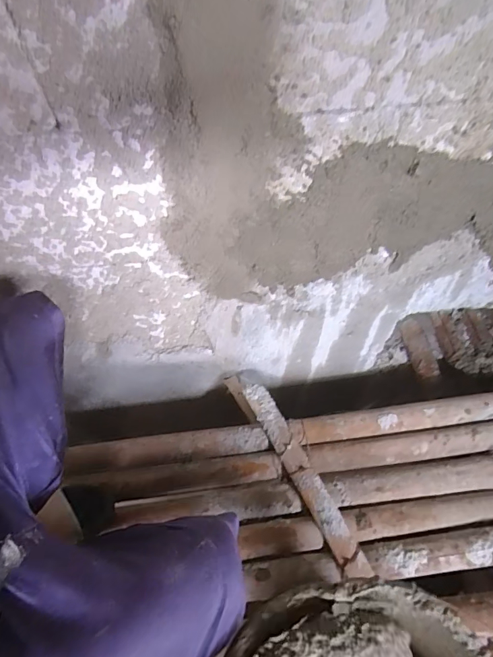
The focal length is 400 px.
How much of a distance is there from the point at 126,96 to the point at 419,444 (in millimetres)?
688

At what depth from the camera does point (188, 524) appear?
43.6cm

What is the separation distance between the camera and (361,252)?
594 mm

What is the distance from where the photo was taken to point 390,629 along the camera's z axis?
393 millimetres

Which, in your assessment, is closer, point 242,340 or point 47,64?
point 47,64

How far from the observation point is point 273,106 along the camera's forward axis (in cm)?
42.4

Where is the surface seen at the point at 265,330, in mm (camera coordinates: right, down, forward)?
(35, 3, 740)

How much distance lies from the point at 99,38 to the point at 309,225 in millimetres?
311

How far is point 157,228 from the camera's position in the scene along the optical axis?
544 mm

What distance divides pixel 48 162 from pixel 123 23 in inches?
6.76

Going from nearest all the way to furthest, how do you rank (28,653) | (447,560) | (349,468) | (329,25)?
(28,653), (329,25), (447,560), (349,468)

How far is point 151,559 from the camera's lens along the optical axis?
15.55 inches

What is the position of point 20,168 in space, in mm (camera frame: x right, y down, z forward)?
(-257, -182, 459)

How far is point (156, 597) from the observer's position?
1.206 feet

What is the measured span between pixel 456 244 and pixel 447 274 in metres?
0.07

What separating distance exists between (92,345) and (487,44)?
0.69 meters

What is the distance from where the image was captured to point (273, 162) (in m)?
0.48

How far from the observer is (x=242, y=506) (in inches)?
27.14

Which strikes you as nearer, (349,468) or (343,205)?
(343,205)

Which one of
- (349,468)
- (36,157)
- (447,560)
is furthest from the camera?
(349,468)

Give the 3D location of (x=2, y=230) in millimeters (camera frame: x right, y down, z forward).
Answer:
(-318, -127, 525)

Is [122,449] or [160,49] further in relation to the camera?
[122,449]

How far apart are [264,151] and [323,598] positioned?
490 mm
